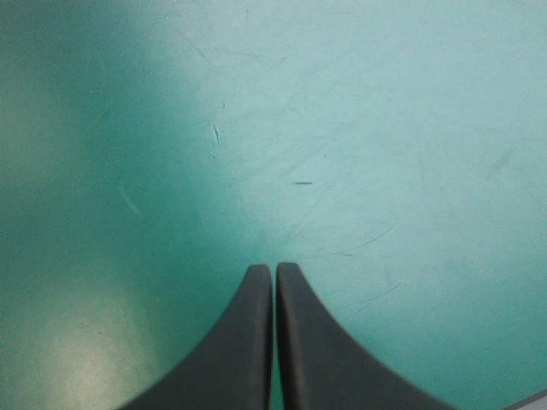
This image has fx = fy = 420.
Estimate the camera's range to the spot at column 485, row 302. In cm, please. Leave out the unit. 19.3
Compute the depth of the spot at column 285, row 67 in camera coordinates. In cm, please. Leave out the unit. 21.8
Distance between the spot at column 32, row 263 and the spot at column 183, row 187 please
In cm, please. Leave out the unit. 7.6
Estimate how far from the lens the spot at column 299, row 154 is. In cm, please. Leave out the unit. 20.8
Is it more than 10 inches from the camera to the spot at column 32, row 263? No.
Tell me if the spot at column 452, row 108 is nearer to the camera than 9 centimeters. No.
